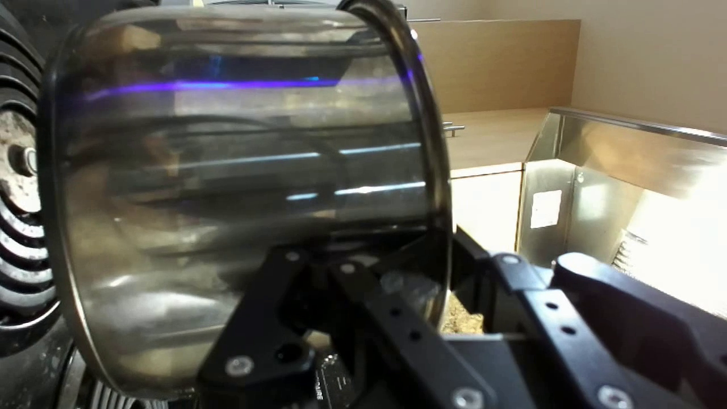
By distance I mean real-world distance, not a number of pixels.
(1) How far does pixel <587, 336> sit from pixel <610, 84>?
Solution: approx 184 centimetres
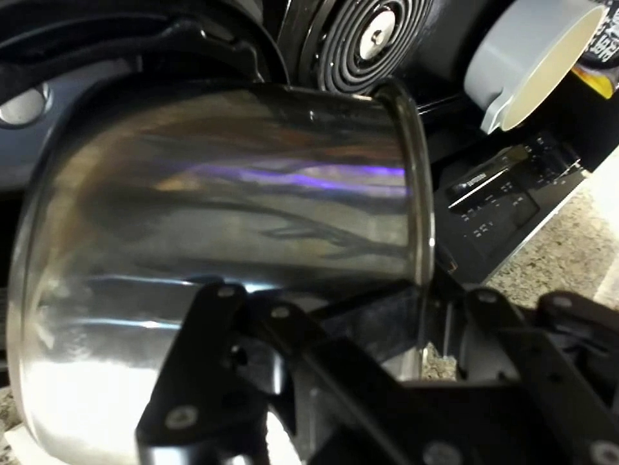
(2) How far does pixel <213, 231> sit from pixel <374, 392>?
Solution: approx 8 centimetres
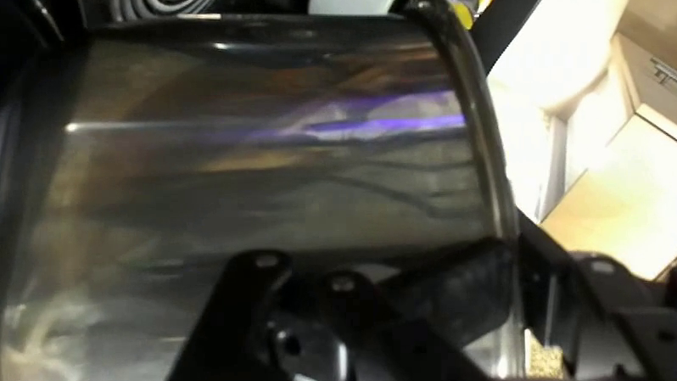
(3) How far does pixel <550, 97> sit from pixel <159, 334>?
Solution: approx 182 centimetres
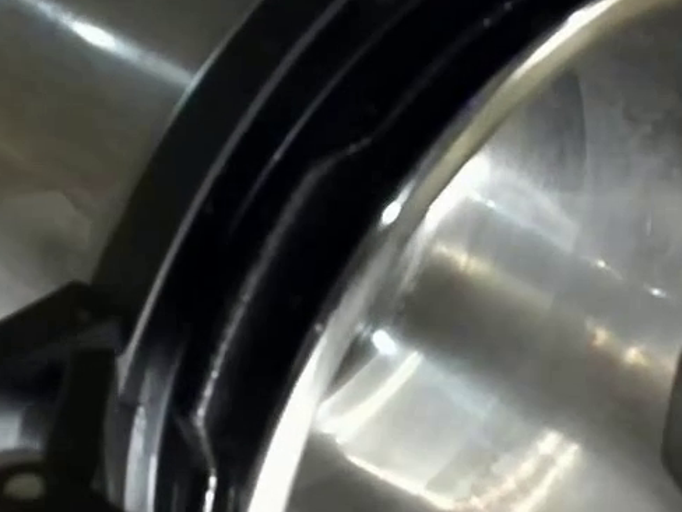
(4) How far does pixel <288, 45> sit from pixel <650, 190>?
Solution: approx 17 centimetres
